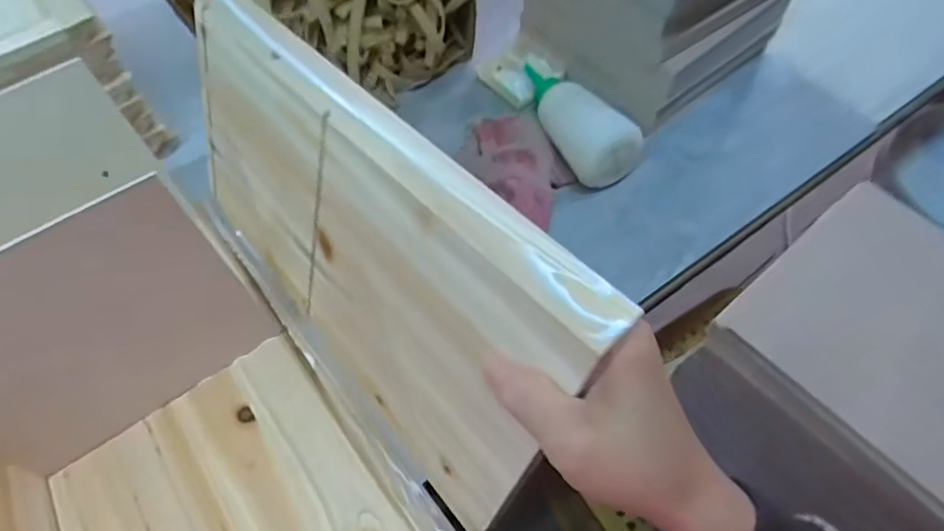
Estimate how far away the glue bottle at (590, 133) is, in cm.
54.9
